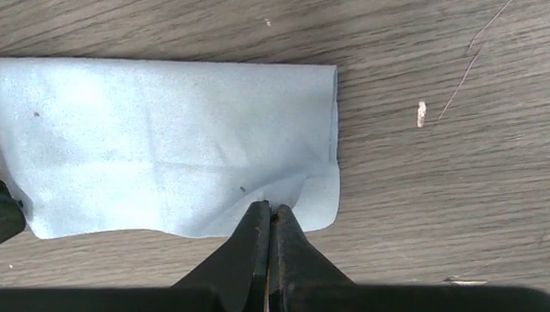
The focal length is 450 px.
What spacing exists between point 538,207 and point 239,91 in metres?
0.103

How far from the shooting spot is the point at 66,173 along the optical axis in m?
0.169

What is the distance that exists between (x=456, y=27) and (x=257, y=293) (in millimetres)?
93

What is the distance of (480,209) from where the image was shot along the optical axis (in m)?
0.148

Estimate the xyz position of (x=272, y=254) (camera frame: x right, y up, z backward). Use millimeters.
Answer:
(-1, -22, -101)

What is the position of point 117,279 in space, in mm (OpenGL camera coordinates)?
(-70, -54, -199)

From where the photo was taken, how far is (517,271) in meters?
0.156

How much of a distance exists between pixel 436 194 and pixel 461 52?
4.7 cm

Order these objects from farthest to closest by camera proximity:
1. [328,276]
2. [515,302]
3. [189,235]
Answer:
1. [189,235]
2. [328,276]
3. [515,302]

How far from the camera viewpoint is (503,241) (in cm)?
15.2

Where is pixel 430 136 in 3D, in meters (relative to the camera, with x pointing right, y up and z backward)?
(0.049, 0.006, -0.140)

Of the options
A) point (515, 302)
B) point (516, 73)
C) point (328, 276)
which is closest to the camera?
point (515, 302)

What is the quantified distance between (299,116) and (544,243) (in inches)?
3.66

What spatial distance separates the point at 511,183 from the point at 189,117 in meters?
0.107

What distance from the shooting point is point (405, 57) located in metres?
0.131

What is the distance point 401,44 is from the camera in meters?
0.130

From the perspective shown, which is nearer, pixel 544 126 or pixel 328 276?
pixel 328 276

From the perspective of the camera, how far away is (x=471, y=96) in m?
0.132

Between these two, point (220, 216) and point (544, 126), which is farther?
point (220, 216)

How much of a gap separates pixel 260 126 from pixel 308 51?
0.094ft

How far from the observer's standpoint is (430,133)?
0.459ft

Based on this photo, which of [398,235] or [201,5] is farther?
[398,235]

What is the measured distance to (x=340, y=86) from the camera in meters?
0.139
